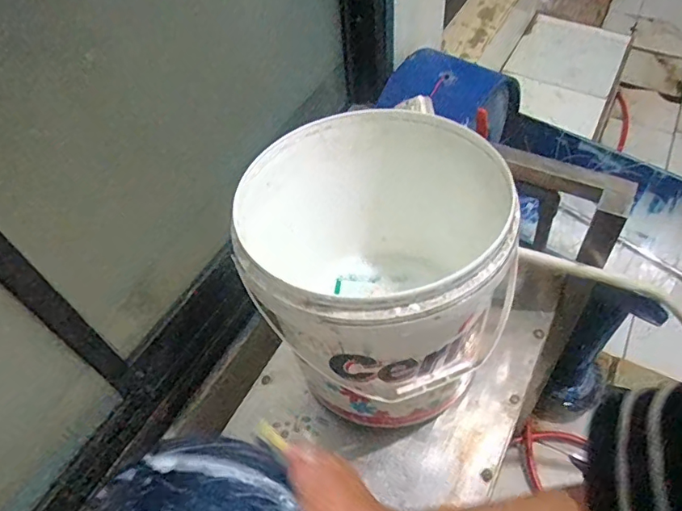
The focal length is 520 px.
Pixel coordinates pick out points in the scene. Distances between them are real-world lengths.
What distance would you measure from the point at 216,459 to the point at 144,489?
0.063 meters

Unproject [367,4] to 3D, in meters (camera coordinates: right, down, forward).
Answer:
(0.047, -0.443, 0.917)

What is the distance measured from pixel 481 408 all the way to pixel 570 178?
351 mm

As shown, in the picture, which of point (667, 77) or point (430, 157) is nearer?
point (430, 157)

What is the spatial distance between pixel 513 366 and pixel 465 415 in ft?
0.341

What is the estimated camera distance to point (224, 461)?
50.0cm

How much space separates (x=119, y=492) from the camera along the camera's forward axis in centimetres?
49.5

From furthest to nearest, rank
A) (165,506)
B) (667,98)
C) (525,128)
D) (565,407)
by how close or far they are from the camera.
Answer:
(667,98) > (565,407) > (525,128) > (165,506)

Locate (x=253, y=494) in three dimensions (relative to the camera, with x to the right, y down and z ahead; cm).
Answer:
(-7.9, 21.7, 48.2)

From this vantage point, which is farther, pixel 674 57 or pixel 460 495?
pixel 674 57

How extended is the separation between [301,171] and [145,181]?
18.64 inches

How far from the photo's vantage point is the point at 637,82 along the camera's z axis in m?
2.216

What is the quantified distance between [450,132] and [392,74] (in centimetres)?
43.6

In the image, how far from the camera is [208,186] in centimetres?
106.9

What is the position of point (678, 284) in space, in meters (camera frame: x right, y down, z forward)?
(0.600, 0.052, 0.881)

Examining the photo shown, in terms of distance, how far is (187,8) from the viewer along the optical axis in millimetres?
873

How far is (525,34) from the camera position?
2.148 metres

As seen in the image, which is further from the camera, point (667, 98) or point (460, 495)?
point (667, 98)

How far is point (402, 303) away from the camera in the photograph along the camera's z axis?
0.473m

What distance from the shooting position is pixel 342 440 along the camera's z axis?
74.8 centimetres

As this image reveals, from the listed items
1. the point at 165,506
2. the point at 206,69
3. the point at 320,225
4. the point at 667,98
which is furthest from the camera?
the point at 667,98

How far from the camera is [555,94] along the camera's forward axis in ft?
5.849

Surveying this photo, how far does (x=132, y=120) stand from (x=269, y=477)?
2.431ft
